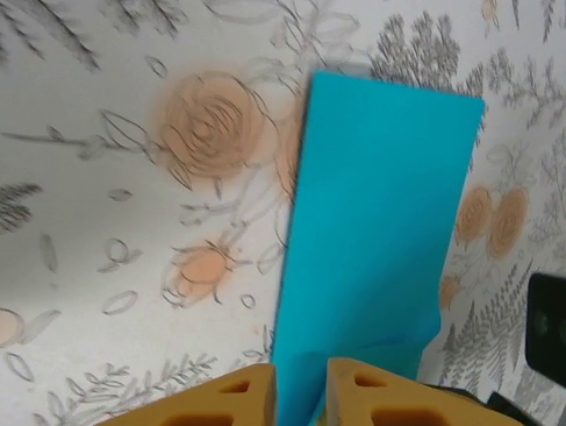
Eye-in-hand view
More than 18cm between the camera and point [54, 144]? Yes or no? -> No
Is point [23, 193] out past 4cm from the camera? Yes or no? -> Yes
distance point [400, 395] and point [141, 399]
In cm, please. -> distance from point [400, 395] to point [141, 399] is roughly 8cm
